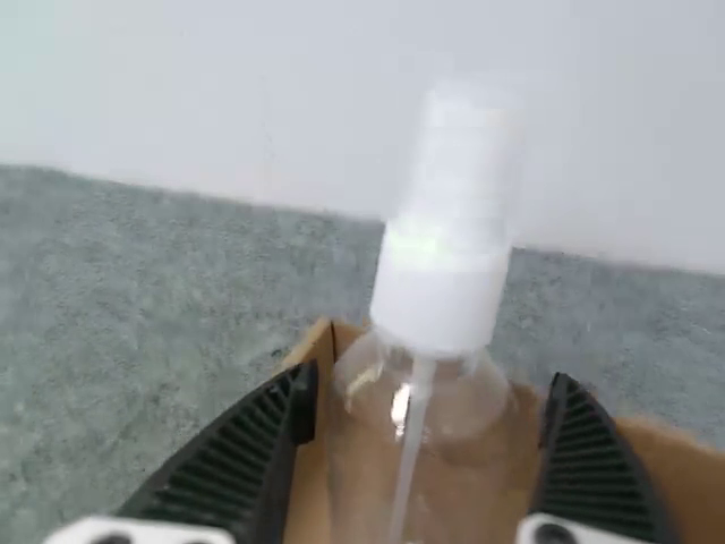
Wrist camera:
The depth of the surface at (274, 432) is 104mm.
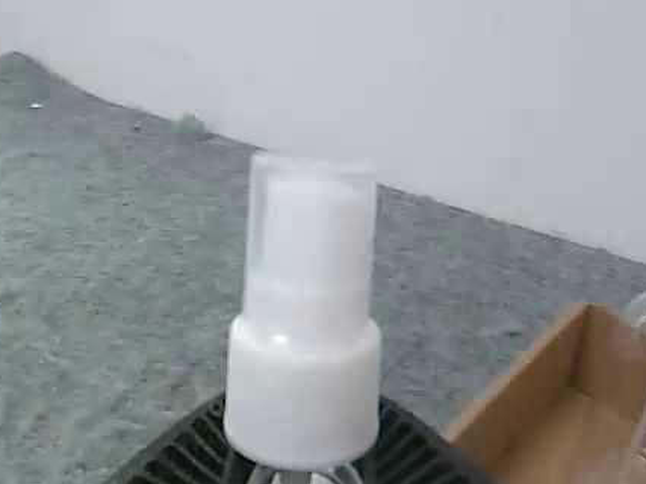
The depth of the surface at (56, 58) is 678mm.
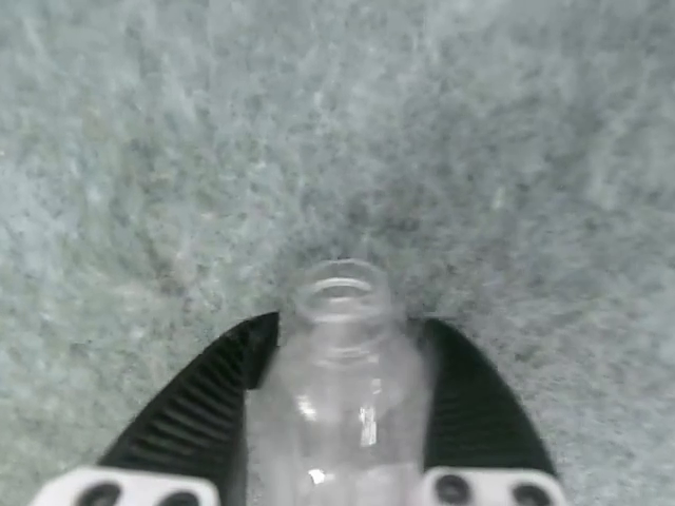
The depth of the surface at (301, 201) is 116mm.
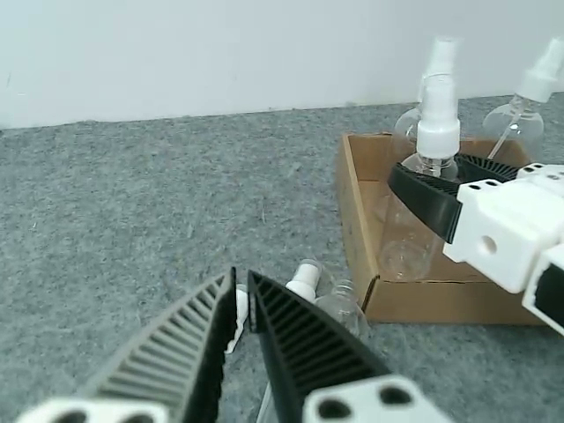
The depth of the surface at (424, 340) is 265mm.
